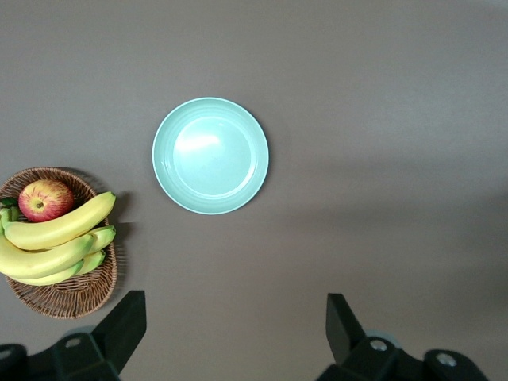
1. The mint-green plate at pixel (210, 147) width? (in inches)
I'd say 7.8 inches.
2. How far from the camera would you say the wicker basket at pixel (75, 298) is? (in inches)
Depth: 22.6 inches.
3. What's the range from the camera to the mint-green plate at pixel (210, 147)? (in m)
It's 0.539 metres away.
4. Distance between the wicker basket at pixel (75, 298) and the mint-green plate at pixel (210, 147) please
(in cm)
I'd say 38.4 centimetres.
